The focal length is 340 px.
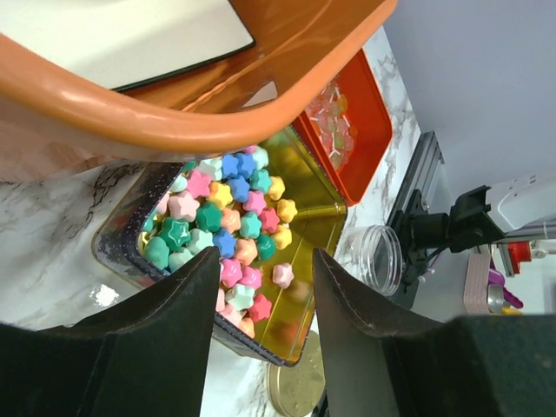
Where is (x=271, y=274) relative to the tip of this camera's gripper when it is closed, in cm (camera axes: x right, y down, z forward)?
(-0.2, 4.1, 17.5)

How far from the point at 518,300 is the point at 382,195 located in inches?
27.89

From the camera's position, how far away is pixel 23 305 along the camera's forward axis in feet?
0.60

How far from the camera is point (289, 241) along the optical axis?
0.33m

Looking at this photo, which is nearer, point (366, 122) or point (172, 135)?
point (172, 135)

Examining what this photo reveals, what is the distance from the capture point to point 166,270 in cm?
23.7

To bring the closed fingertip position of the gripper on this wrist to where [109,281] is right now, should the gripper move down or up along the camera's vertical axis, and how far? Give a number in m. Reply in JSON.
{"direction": "down", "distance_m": 0.026}

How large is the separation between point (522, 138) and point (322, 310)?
0.81 metres

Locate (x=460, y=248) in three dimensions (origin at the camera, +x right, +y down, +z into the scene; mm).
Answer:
(293, 58, 550)

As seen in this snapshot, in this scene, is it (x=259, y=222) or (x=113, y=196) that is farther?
(x=259, y=222)

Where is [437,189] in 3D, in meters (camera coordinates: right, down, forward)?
(0.365, -0.053, 0.787)

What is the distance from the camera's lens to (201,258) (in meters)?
0.13

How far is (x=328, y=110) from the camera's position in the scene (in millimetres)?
440

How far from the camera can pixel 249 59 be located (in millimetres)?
254

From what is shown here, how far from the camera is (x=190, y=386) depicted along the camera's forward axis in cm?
9.9

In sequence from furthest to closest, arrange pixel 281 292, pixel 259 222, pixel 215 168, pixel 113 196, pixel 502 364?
pixel 281 292 → pixel 259 222 → pixel 215 168 → pixel 113 196 → pixel 502 364

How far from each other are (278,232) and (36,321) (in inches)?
7.72

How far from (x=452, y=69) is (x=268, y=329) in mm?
663

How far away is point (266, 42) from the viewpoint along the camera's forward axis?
0.26 m

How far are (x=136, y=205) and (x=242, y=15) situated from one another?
0.18 meters

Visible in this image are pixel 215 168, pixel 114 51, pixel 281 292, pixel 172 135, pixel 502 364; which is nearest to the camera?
pixel 502 364

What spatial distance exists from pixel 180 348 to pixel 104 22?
18.8cm

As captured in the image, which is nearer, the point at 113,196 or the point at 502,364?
the point at 502,364

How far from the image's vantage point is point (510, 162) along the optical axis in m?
0.76

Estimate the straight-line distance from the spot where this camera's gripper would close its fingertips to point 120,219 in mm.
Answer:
105

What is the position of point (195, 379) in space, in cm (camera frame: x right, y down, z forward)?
(-2.6, 5.2, 10.5)

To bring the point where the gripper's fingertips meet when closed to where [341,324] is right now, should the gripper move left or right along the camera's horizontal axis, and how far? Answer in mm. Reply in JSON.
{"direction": "right", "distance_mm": 21}
